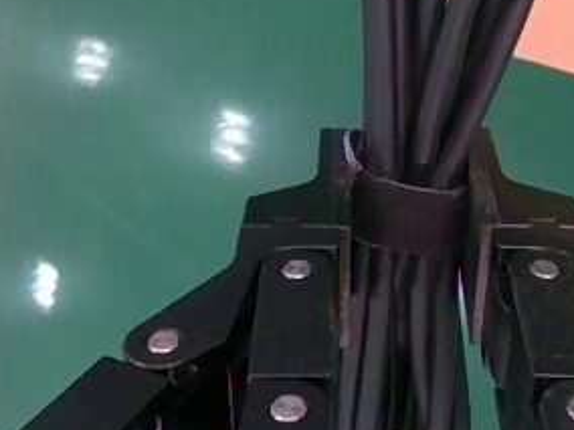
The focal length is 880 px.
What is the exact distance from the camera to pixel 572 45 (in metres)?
0.412

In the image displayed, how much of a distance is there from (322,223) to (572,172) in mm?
346

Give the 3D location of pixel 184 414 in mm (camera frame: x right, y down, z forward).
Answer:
(-12, 24, 108)

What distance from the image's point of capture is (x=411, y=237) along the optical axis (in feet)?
0.484

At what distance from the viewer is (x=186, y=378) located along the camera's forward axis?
109mm

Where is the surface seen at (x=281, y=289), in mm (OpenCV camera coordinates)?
(0, 10, 119)

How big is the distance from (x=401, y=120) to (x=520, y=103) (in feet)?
1.136

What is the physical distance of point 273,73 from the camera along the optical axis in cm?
63.4

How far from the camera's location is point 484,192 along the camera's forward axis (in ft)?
0.468

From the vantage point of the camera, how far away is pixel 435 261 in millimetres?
150

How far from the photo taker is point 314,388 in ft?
0.326

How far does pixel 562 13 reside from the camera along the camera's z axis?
41.2 centimetres

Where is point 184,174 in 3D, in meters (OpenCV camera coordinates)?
(-0.080, -0.034, 0.719)

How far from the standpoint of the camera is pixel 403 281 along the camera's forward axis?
152 mm
